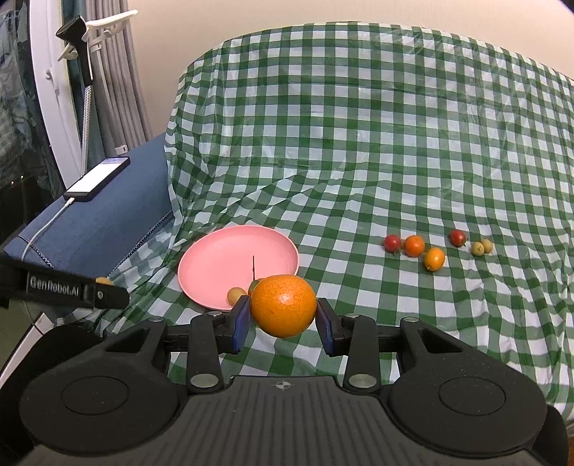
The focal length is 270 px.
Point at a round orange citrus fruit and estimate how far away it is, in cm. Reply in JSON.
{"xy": [283, 301], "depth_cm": 12.9}
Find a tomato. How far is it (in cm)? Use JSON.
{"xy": [413, 246], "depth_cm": 43.2}
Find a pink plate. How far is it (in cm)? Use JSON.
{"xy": [216, 264], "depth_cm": 45.6}
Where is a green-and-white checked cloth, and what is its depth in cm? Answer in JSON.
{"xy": [343, 136], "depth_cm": 65.3}
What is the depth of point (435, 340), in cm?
7.6
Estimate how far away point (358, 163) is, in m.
0.65
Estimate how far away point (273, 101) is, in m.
0.66
